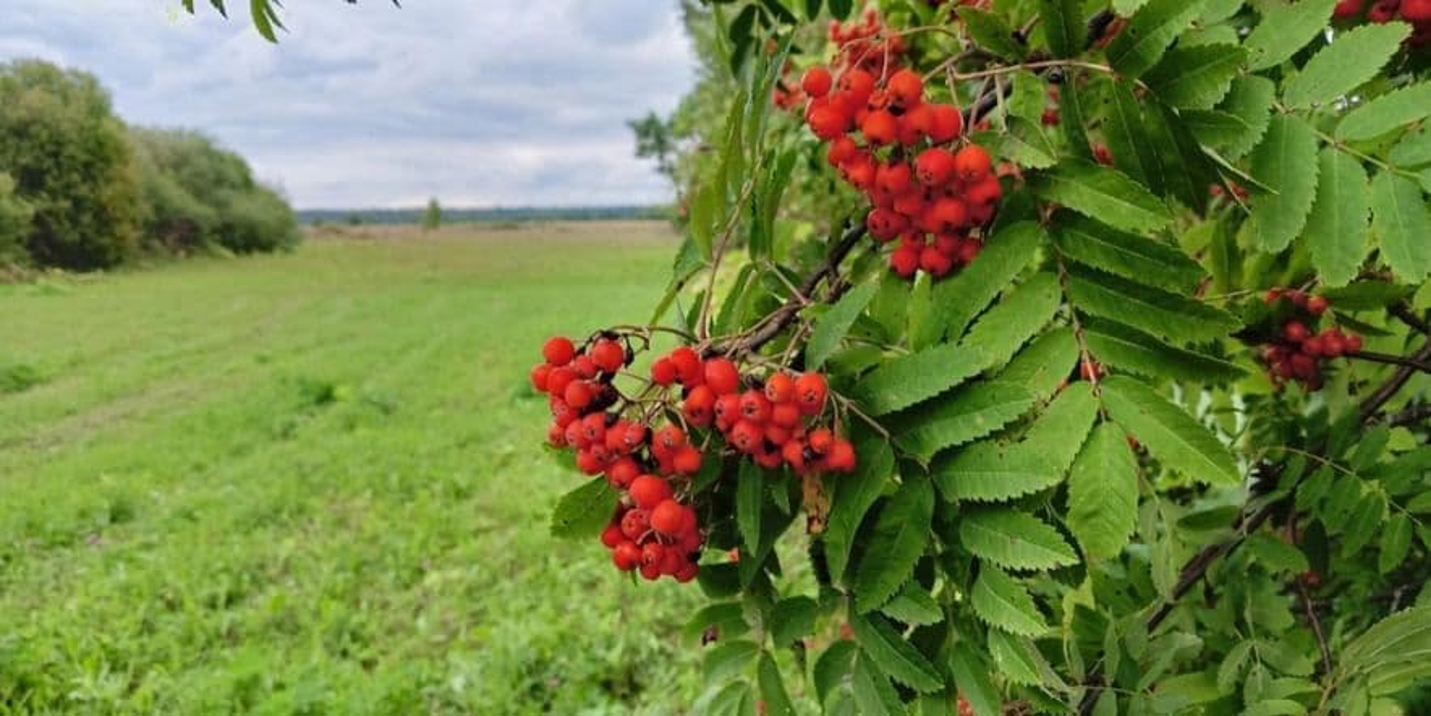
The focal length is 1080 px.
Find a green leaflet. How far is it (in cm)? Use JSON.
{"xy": [1148, 308], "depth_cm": 28.5}
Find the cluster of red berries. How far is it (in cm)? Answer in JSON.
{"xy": [622, 459], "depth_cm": 28.9}
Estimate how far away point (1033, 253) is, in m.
0.29
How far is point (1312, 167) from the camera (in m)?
0.29
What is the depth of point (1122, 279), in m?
0.29
